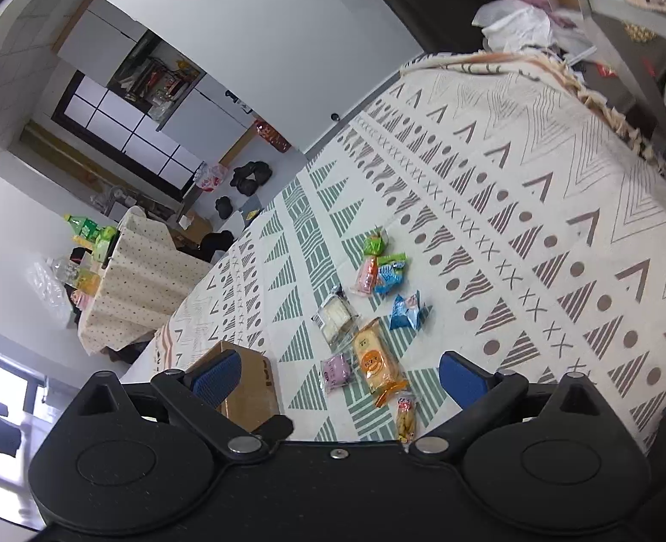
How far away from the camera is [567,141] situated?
288 millimetres

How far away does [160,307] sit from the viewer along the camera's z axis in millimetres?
1020

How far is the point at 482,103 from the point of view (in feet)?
1.33

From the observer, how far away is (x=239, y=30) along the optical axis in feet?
3.62

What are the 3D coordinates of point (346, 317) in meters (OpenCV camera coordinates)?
(0.018, 0.060, 0.413)

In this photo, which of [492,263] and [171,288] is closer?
[492,263]

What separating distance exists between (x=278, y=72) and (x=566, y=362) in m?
1.58

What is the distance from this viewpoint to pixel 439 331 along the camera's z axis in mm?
338

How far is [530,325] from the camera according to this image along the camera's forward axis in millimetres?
269

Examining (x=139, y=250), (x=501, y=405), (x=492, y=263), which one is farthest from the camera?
(x=139, y=250)

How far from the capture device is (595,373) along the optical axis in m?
0.20

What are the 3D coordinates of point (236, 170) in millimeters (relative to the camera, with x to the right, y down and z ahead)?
(-697, -724, 2158)

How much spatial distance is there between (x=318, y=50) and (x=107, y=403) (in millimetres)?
1644

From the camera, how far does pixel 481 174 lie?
0.38m

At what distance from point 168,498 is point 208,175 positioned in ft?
9.18

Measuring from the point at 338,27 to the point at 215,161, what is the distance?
1795mm

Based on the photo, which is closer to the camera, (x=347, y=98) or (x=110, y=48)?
(x=347, y=98)
